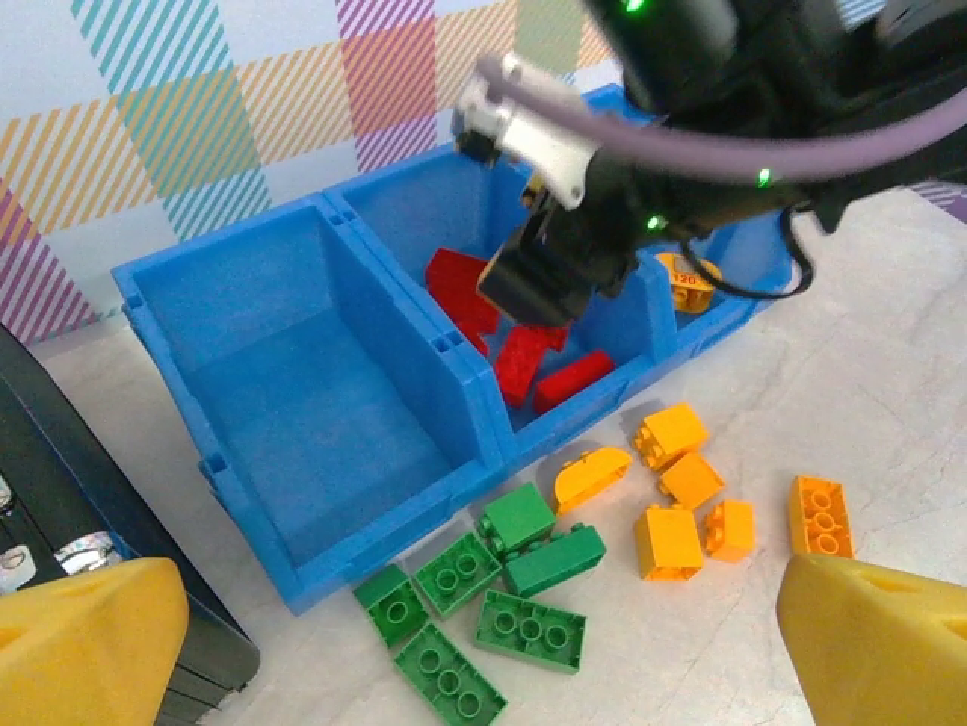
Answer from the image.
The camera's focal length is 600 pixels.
If you compare the blue tray at pixel <348, 419> and the black case at pixel <71, 492>, the one nearest the gripper jaws is the black case.
